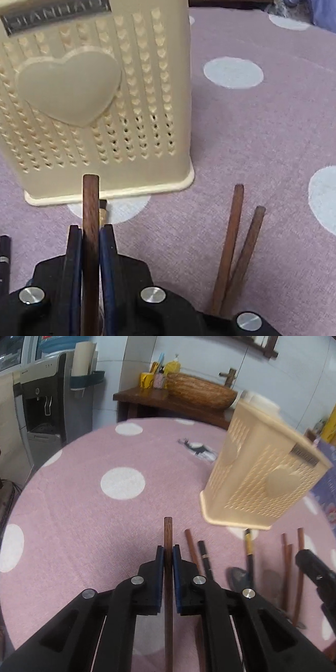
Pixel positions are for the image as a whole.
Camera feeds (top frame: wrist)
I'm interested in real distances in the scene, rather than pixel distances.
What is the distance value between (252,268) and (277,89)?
0.201 m

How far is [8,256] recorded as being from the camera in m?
0.190

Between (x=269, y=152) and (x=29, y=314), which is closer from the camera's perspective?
(x=29, y=314)

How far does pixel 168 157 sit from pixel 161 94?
0.165 feet

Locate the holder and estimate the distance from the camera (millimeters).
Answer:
(80, 101), 163 millimeters

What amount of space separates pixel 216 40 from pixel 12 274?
14.54 inches

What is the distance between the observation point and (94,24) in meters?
0.132

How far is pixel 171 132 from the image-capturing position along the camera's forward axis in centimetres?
19.3

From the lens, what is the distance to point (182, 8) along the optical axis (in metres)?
0.135

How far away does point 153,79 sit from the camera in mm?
161

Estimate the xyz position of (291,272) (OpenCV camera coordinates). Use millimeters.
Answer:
(80, 64, 178)

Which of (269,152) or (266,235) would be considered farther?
(269,152)

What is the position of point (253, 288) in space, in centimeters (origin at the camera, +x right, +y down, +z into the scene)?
(5.4, 7.1, 17.3)

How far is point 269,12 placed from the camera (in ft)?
2.091

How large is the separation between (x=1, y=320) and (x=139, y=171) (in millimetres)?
159

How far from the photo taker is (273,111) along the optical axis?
28.5cm

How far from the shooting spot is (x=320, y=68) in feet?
1.100

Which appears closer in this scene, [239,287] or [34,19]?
[34,19]
